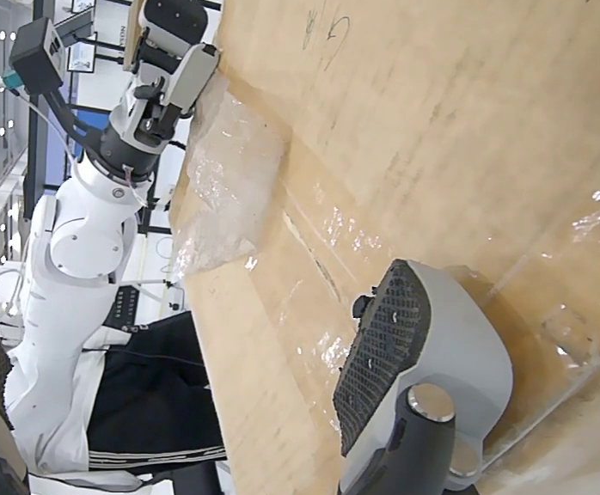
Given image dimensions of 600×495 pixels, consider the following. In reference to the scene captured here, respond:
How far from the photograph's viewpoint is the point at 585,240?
0.274 feet

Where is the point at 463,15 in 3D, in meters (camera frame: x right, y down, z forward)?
(0.038, -0.056, 0.110)

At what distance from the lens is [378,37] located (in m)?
0.138

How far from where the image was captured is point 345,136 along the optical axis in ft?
0.497

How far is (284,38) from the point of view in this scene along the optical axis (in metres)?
0.194

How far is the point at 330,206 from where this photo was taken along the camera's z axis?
158 millimetres

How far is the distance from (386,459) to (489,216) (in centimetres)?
5.8

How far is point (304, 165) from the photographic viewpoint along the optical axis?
17.5cm

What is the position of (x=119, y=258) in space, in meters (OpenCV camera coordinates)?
(-0.195, 0.012, 0.414)

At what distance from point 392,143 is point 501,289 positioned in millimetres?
54

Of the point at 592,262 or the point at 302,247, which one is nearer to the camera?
the point at 592,262

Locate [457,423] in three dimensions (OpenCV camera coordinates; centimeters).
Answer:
(3.0, 3.4, 8.5)

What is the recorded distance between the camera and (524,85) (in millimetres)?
96

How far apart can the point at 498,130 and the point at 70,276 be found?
42.0cm

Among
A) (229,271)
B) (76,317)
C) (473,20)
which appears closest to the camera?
(473,20)

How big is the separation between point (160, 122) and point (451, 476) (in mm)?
314

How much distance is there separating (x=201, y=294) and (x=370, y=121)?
0.175 meters

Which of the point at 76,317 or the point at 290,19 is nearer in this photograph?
the point at 290,19

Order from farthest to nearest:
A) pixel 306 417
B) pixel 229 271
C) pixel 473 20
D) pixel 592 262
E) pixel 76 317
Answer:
1. pixel 76 317
2. pixel 229 271
3. pixel 306 417
4. pixel 473 20
5. pixel 592 262

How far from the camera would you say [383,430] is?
0.262 ft

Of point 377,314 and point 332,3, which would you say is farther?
point 332,3

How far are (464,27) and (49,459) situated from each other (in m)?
0.607

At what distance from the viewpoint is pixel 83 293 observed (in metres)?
0.417
